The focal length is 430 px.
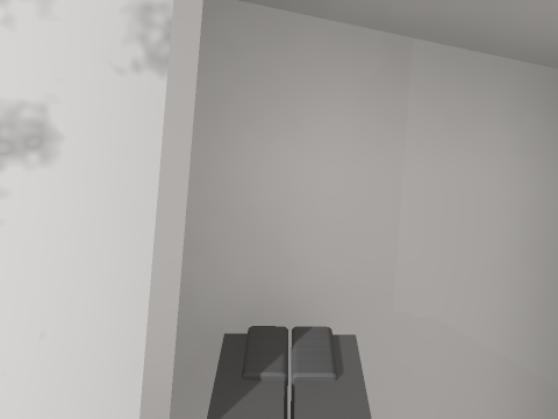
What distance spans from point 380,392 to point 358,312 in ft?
0.079

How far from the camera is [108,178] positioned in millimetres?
105

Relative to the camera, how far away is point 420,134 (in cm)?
12.3

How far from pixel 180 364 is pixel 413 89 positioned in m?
0.097

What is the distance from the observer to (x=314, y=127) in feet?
0.376

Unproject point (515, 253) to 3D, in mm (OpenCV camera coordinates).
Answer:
(73, 14, 132)

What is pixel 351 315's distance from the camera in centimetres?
11.8

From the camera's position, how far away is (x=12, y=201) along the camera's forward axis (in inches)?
3.92

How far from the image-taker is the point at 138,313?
107 millimetres

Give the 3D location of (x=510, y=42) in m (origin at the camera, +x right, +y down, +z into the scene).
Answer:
(0.065, -0.047, 0.119)

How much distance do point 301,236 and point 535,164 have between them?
3.15 inches

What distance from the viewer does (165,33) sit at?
0.108 m

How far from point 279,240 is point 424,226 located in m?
0.044

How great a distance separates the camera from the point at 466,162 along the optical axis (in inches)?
4.99

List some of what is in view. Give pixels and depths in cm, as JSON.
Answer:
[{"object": "tray", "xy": [416, 200], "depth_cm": 12.3}]
